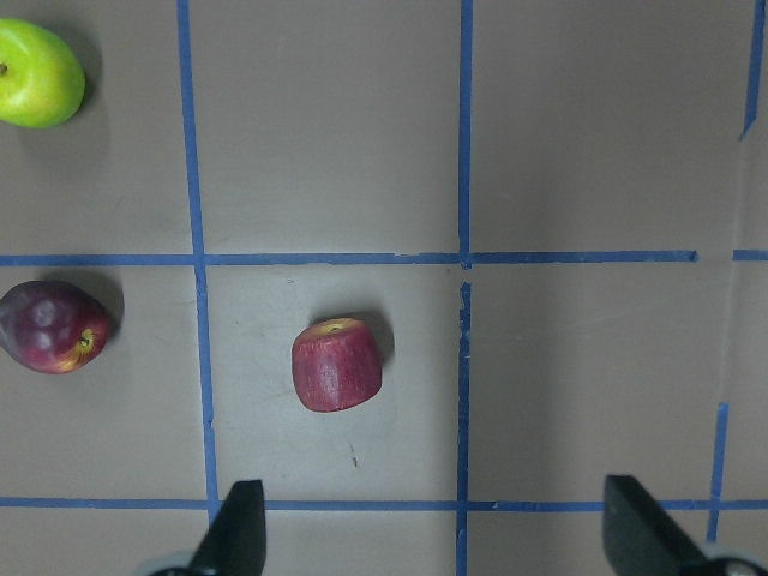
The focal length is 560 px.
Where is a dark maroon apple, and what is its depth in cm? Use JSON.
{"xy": [49, 325], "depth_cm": 45.1}
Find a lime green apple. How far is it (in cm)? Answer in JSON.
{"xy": [37, 72], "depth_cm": 42.3}
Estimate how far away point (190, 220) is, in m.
0.497
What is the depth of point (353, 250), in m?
0.497
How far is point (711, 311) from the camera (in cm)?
49.7
